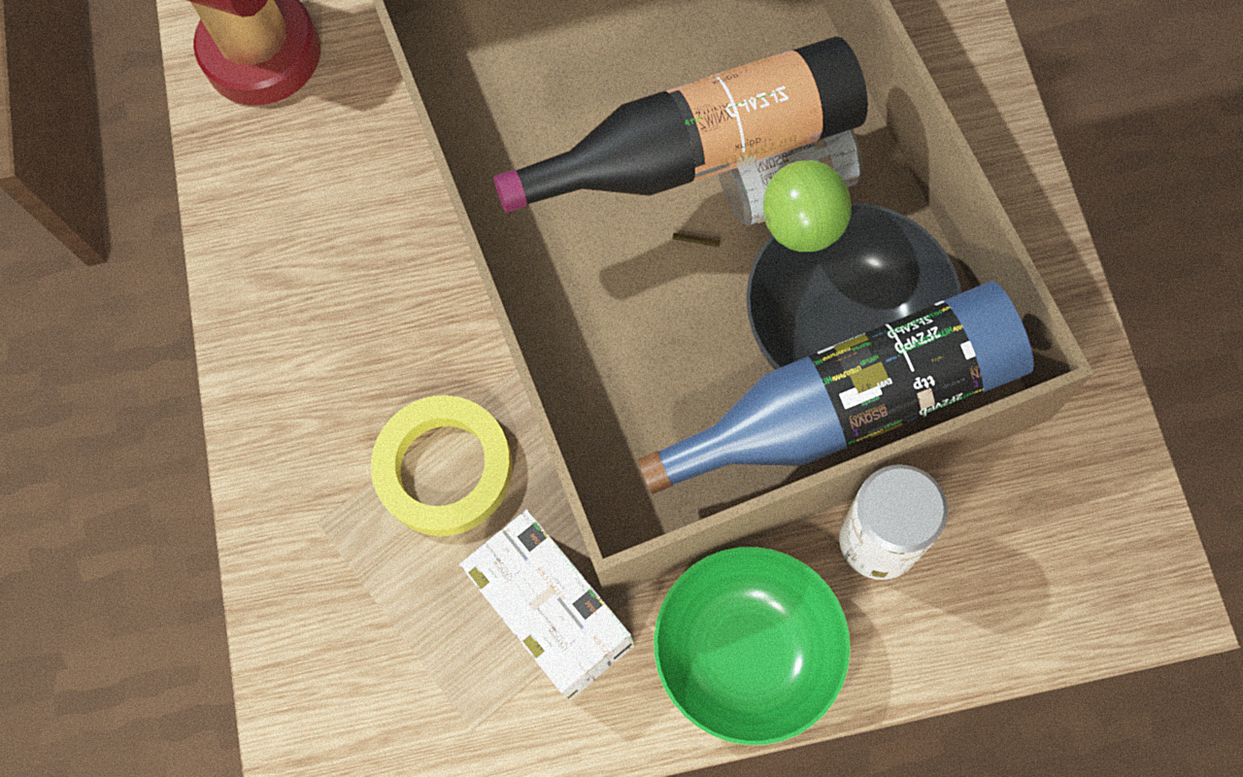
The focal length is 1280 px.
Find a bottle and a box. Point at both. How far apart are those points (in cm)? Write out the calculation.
Bottle: at (705, 127), depth: about 99.7 cm
Box: at (548, 604), depth: about 96.8 cm
Difference in the image plane: about 38.6 cm
Depth difference = 99.7 - 96.8 = 2.9 cm
Distance = sqrt(difference in the image plane^2 + depth difference^2) = sqrt(38.6^2 + 2.9^2) = 38.7 cm
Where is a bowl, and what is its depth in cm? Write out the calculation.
Position in the image: (752, 646)
Edge pixels: (751, 547), (751, 744)
Span in the image = 744 - 547 = 197 px
True span: about 15.0 cm
Distance = focal length * true span / span in the image = 1280 * 15.0 / 197 = 97.5 cm
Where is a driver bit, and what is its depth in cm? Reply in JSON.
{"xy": [696, 240], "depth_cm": 112.9}
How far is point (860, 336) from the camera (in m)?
0.971
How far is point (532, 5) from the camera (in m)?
1.219
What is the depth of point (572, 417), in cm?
109.0
